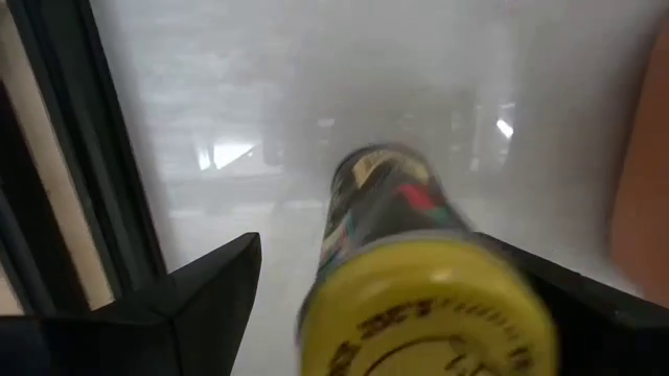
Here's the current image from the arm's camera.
Out of the jar located at (x=418, y=273) and the surface at (x=638, y=128), closest to the camera is the jar located at (x=418, y=273).
The distance of the surface at (x=296, y=274) from the jar located at (x=418, y=273) is about 13.8 cm.
The surface at (x=546, y=219) sits 16.1 cm from the camera.
The photo places the surface at (x=296, y=274) at a depth of 18.2 cm.
The photo places the surface at (x=429, y=80) at a depth of 14.4 cm.
Seen from the camera, the surface at (x=411, y=72) lies at a depth of 14.3 cm.
